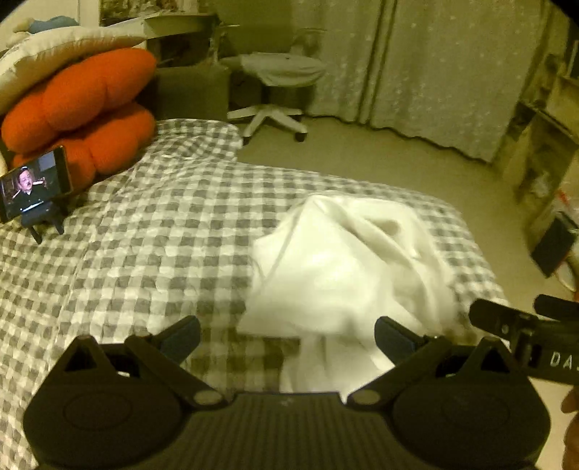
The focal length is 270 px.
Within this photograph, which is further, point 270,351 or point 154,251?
point 154,251

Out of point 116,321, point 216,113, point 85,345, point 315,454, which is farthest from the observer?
point 216,113

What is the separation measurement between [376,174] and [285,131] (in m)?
0.61

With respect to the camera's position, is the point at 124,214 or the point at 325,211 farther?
the point at 124,214

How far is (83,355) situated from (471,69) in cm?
216.9

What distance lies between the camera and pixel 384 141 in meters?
1.62

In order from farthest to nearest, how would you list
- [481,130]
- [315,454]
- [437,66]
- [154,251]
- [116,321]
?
[481,130] > [437,66] > [154,251] > [116,321] > [315,454]

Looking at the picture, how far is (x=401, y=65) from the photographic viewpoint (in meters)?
1.32

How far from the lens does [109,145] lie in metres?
0.39

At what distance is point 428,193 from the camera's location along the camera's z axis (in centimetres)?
127.2

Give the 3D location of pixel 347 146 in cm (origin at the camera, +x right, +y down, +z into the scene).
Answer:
(36.5, -64.0, 147.7)

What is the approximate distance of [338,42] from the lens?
4.275 ft

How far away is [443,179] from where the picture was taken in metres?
1.42

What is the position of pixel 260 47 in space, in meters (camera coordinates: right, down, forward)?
(-0.145, -1.198, 1.215)

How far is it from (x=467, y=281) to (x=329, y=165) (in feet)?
3.58

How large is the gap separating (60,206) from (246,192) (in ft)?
1.10

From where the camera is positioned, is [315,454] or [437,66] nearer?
[315,454]

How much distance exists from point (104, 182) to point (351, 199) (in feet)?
1.38

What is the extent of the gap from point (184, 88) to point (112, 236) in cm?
42.6

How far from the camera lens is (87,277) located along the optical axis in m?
0.27

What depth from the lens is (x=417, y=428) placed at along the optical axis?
4.6 cm

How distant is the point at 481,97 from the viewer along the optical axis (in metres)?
1.30

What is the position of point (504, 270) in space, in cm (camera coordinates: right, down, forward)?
(101.6, 7.1, 95.8)
